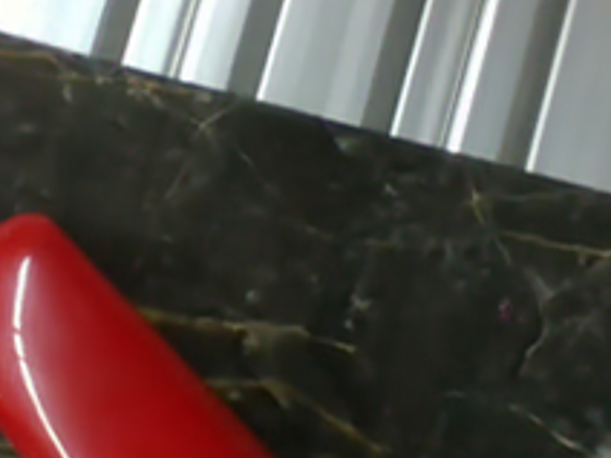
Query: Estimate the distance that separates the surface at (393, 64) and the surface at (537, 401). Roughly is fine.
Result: The direct distance between the surface at (393, 64) and the surface at (537, 401) works out to 102 millimetres.
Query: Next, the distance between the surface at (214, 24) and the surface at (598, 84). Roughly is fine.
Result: As the crow flies, the surface at (214, 24) to the surface at (598, 84) is 111 millimetres.
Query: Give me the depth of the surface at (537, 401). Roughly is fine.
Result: In this image, the depth of the surface at (537, 401) is roughly 366 millimetres.
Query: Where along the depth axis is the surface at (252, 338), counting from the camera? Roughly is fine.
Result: From the viewpoint of this photo, the surface at (252, 338) is 358 millimetres away.
